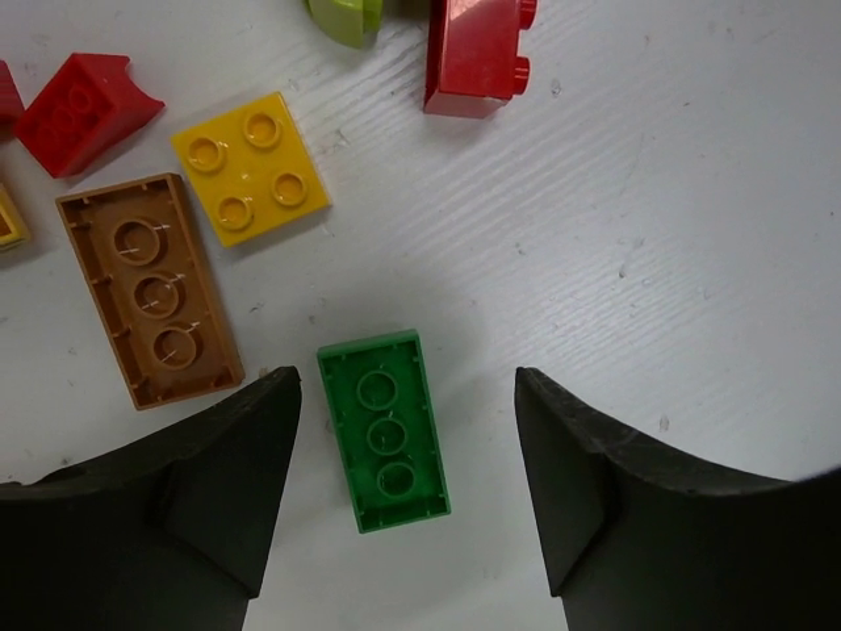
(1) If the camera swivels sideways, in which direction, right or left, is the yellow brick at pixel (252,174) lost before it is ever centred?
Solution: right
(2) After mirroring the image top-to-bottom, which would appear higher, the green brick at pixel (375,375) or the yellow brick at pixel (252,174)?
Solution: the green brick
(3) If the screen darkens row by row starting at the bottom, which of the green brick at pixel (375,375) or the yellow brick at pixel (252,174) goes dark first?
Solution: the green brick
